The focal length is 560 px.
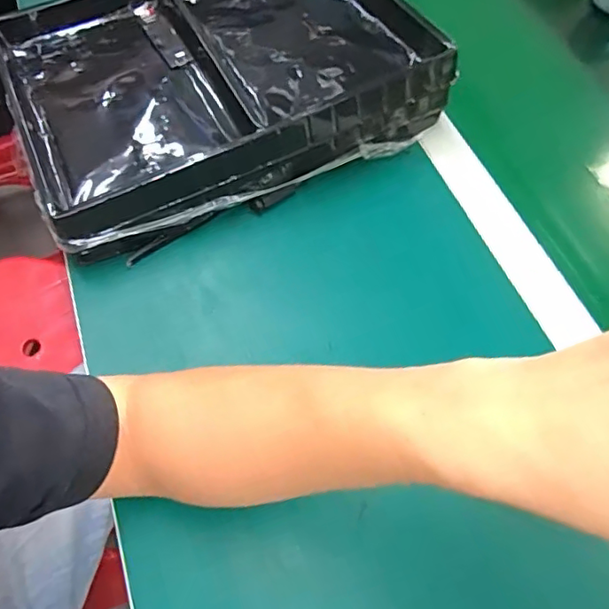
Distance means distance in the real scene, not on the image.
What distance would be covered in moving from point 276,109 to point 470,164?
0.677 feet

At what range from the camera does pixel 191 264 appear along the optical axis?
1.569 ft

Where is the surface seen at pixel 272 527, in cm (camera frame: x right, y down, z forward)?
(-2.6, 16.0, 42.0)

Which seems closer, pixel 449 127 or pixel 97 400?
pixel 97 400

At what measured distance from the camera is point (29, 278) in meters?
0.778

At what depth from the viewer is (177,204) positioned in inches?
17.84

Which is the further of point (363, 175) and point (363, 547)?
point (363, 175)

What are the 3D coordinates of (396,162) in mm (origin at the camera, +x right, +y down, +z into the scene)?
(84, -135, 533)

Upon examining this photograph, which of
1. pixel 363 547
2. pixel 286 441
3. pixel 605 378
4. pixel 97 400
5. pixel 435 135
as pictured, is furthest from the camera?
pixel 435 135

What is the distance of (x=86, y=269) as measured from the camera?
1.484ft

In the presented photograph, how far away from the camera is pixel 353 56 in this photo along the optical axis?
1.735ft

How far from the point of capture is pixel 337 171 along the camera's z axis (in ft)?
1.704

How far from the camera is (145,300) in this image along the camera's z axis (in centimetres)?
46.5

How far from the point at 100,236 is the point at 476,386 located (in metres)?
0.325

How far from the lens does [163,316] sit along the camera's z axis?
0.469 metres

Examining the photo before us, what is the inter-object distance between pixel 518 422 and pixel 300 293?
0.312m

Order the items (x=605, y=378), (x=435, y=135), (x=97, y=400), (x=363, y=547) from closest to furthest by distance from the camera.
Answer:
(x=605, y=378) → (x=97, y=400) → (x=363, y=547) → (x=435, y=135)

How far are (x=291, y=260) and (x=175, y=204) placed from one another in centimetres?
11.7

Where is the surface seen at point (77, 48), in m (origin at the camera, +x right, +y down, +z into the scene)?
(-0.234, -0.265, 0.536)

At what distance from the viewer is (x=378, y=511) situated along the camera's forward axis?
41.6 cm

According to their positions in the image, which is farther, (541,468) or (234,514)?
(234,514)

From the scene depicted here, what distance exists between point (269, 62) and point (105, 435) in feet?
1.256

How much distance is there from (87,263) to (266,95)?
223mm
